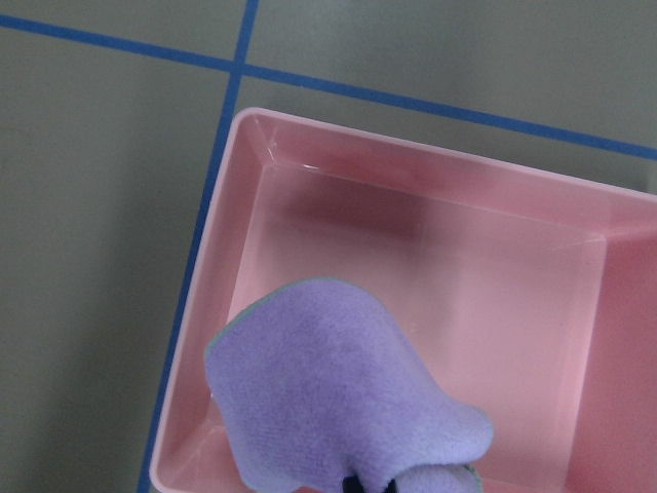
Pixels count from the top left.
<question>So how far away from us is the spot at x=500, y=143 in this picture? Roughly is fine.</question>
<answer>About 41 cm.</answer>
<question>Along the viewing direction, how far away is the spot at x=179, y=410? Roughly is fine.</question>
<answer>About 31 cm.</answer>
<question>I'm trying to figure out if the spot at x=370, y=392 or the spot at x=474, y=372 is closer to the camera. Which?</question>
<answer>The spot at x=370, y=392.</answer>
<question>Tell me how far into the scene the spot at x=187, y=236 sits, measured from the camera. Roughly is fine.</question>
<answer>About 40 cm.</answer>
<question>Give me the range from the camera to the spot at x=288, y=261. Roughly is fine.</question>
<answer>About 39 cm.</answer>
<question>How far away from the viewer does the spot at x=393, y=300 sit? Roughly is fine.</question>
<answer>About 40 cm.</answer>
<question>What's the distance between the spot at x=370, y=392 and the spot at x=500, y=143? Roughly is fine.</question>
<answer>About 30 cm.</answer>
<question>Tell me the distance between the spot at x=179, y=410 and the spot at x=474, y=372. Roughly is fine.</question>
<answer>About 23 cm.</answer>
